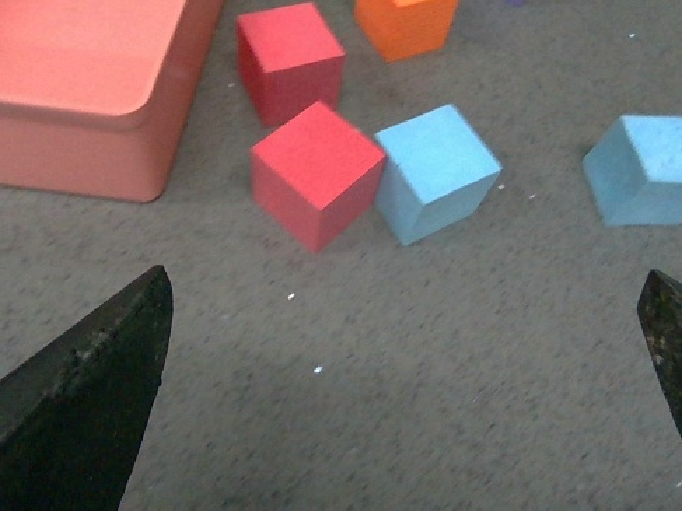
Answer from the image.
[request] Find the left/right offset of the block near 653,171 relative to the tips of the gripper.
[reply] 19.1 centimetres right.
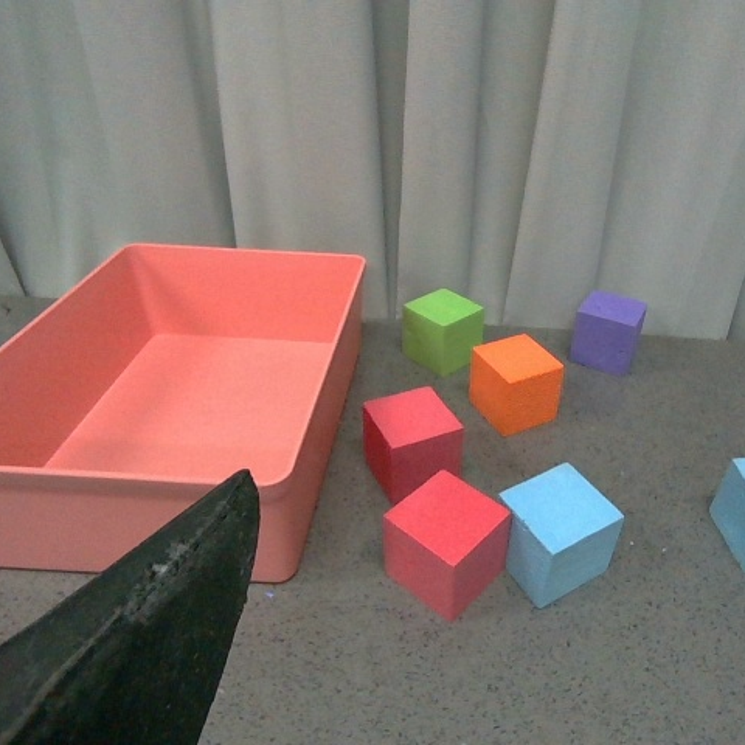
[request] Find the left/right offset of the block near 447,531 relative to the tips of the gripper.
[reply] 1.5 centimetres left.
